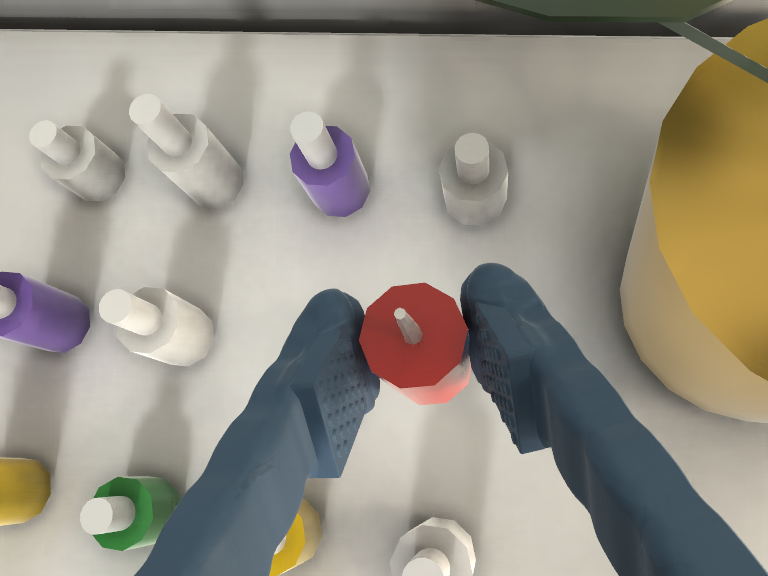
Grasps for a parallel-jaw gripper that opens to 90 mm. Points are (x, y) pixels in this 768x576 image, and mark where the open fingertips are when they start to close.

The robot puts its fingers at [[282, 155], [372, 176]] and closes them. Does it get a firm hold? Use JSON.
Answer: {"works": true}

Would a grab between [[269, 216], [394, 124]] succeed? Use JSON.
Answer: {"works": true}

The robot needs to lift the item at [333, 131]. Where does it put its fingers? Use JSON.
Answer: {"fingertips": [[276, 196], [382, 138]]}

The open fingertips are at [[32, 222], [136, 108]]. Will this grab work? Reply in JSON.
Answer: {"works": true}

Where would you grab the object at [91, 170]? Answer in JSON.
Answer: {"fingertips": [[53, 209], [123, 126]]}

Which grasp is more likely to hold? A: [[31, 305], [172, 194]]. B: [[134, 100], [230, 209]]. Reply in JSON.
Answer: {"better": "B", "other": "misses"}

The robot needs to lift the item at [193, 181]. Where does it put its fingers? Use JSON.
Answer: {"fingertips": [[139, 190], [228, 109]]}

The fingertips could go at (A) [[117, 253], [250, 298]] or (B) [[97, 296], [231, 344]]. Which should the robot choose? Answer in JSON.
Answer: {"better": "B", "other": "slips"}

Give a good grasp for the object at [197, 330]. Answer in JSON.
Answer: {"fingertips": [[153, 399], [166, 253]]}

